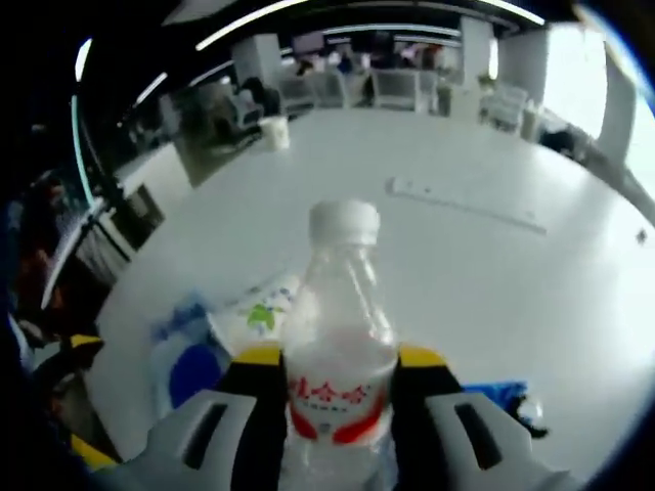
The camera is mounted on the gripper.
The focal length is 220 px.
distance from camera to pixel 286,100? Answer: The depth is 2.07 m.
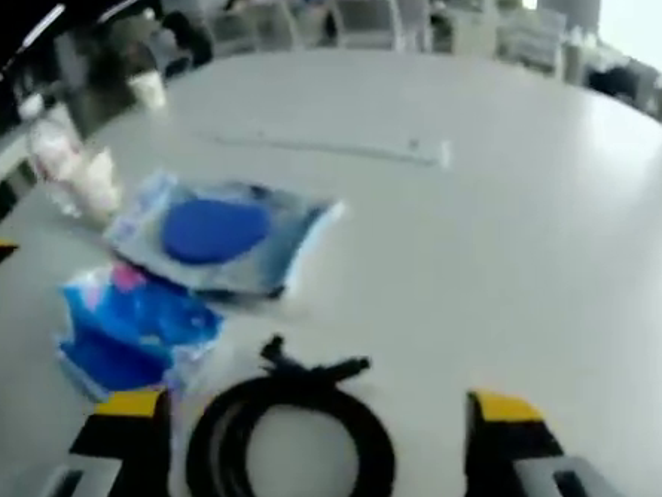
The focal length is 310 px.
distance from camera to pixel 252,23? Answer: The depth is 1.97 m.
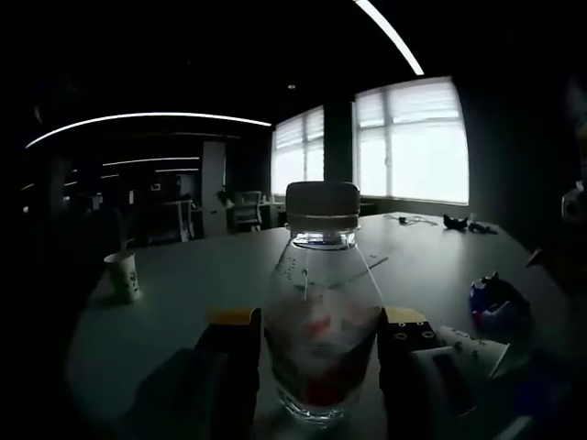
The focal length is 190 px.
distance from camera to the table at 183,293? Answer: The depth is 0.29 m.
